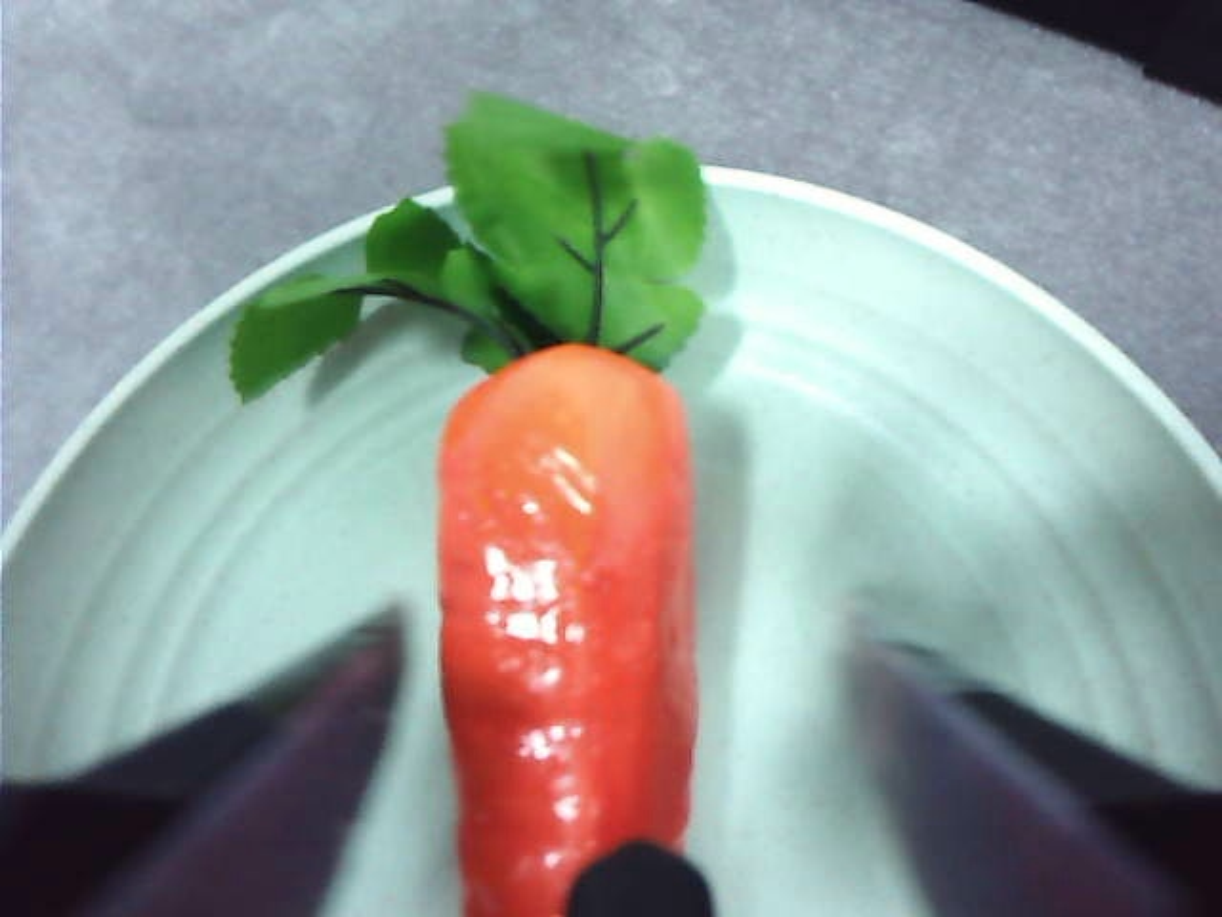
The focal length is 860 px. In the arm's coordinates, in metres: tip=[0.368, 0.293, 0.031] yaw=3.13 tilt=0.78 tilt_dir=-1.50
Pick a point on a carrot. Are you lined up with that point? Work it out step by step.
Carrot: pixel (564, 612)
Going straight down, the gripper lands at: (625, 622)
Offset right in the picture ~ -0.006 m
Offset up in the picture ~ -0.004 m
Picture right, in the arm's axes = (cos(yaw), sin(yaw)) = (cos(3.13), sin(3.13)) = (-1.000, 0.012)
Picture up, in the arm's axes = (-sin(yaw), cos(yaw)) = (-0.012, -1.000)
Move = offset right * picture right + offset up * picture up = -0.006 * (-1.000, 0.012) + (-0.004) * (-0.012, -1.000) = (0.006, 0.004) m
New position = tip + move = (0.368, 0.293) + (0.006, 0.004) = (0.374, 0.297) m
Length of the move = sqrt(0.006**2 + 0.004**2) = 0.007 m
Lined up (within 0.02 m)? 0.007 < 0.02, so yes
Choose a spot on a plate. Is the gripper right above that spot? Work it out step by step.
Plate: pixel (917, 480)
Going straight down, the gripper lands at: (625, 622)
Offset right in the picture ~ 0.050 m
Offset up in the picture ~ 0.027 m
Picture right, in the arm's axes = (cos(yaw), sin(yaw)) = (cos(3.13), sin(3.13)) = (-1.000, 0.012)
Picture up, in the arm's axes = (-sin(yaw), cos(yaw)) = (-0.012, -1.000)
Move = offset right * picture right + offset up * picture up = 0.050 * (-1.000, 0.012) + 0.027 * (-0.012, -1.000) = (-0.050, -0.026) m
New position = tip + move = (0.368, 0.293) + (-0.050, -0.026) = (0.318, 0.267) m
Length of the move = sqrt((-0.050)**2 + (-0.026)**2) = 0.056 m
Lined up (within 0.02 m)? 0.056 >= 0.02, so no
